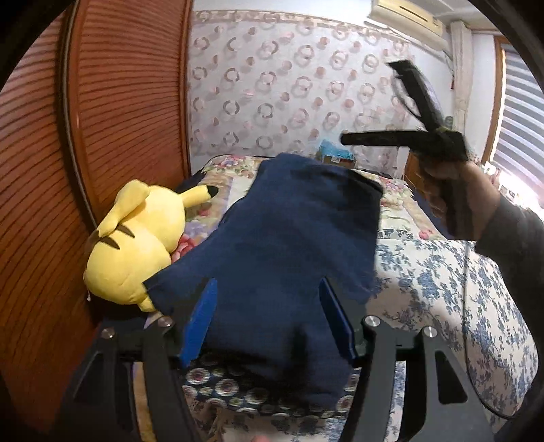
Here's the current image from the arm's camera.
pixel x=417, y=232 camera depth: 34.3 inches.
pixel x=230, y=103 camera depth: 66.5 inches.
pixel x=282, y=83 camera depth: 62.0 inches.
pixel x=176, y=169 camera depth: 38.2 inches.
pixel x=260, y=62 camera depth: 57.1 inches.
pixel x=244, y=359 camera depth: 4.6 inches.
